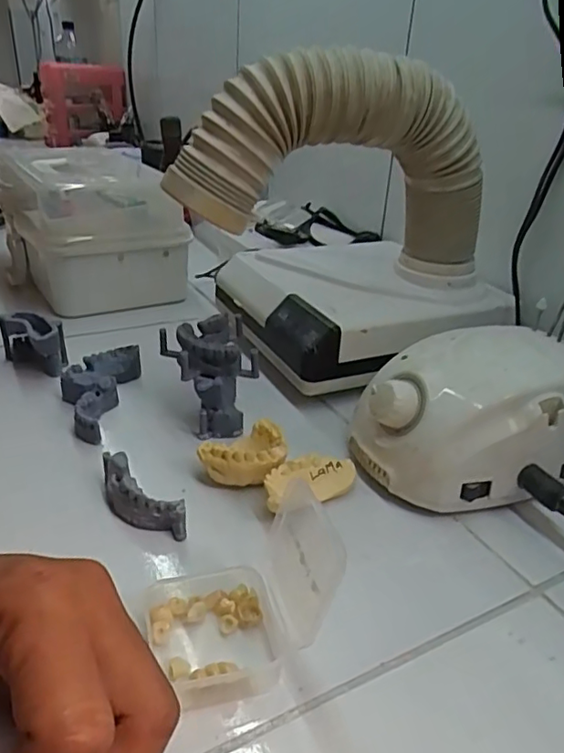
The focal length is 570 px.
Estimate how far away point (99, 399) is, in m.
0.418
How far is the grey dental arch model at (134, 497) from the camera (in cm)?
32.4
